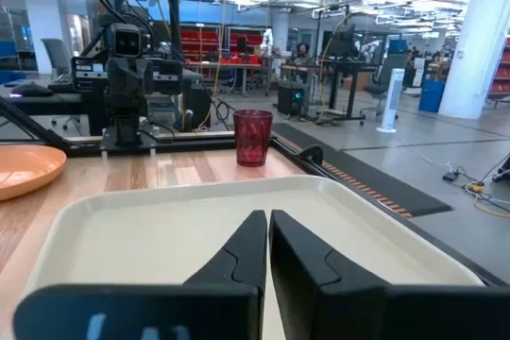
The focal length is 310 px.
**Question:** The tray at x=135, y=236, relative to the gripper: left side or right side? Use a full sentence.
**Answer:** Aligning the TCP with the tray at x=135, y=236 requires a shift to the left.

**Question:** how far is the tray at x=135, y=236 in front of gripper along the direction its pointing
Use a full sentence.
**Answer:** The remaining forward travel before the fingers are even with the tray at x=135, y=236 is 0.256 meters.

